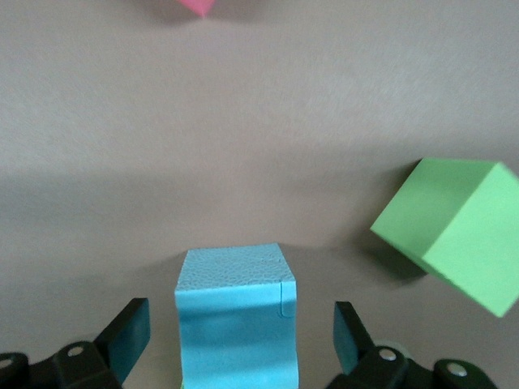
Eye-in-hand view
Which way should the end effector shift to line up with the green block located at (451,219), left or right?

Measured against the claw, the green block located at (451,219) lies right.

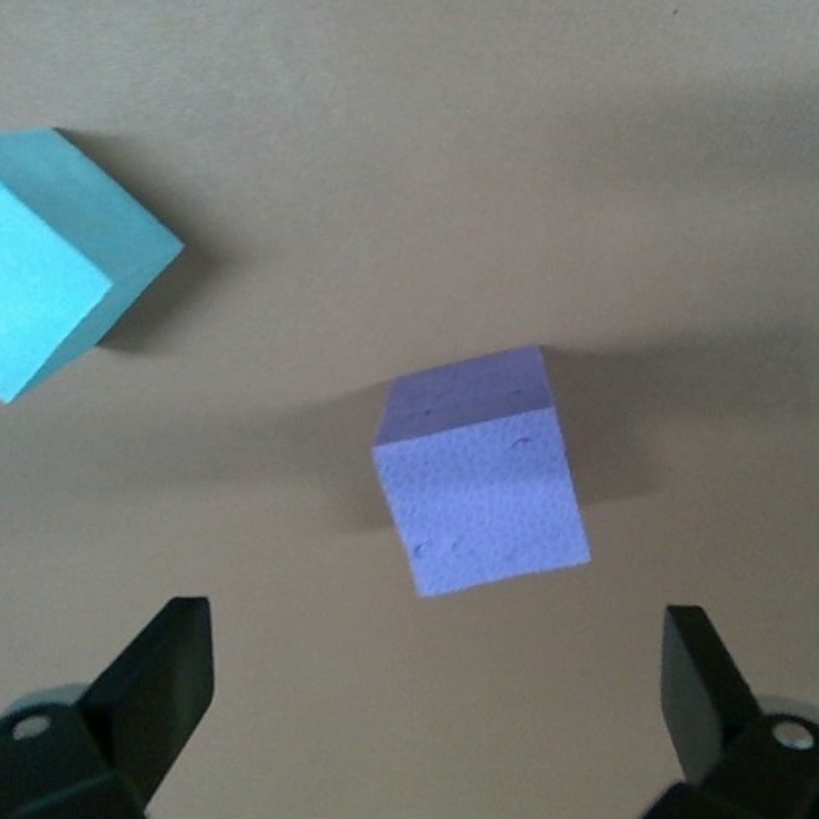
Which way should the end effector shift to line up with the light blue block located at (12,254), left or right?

Measured against the claw, the light blue block located at (12,254) lies left.

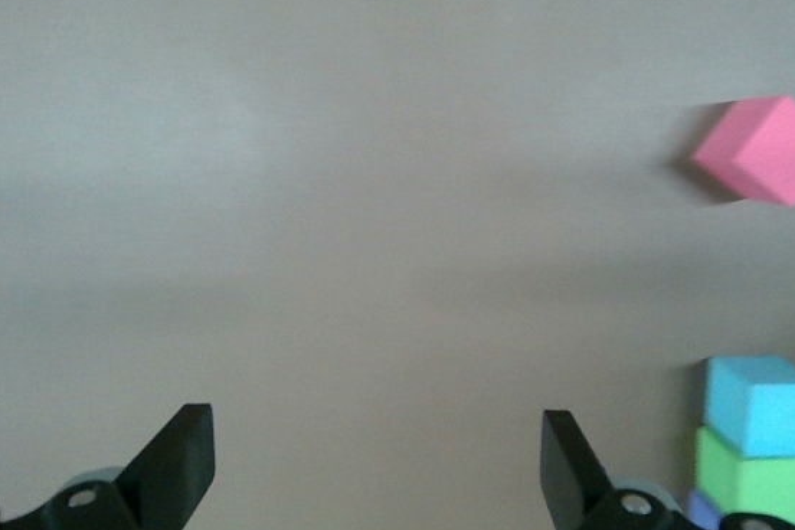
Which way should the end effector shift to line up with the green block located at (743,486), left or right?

Measured against the claw, the green block located at (743,486) lies right.

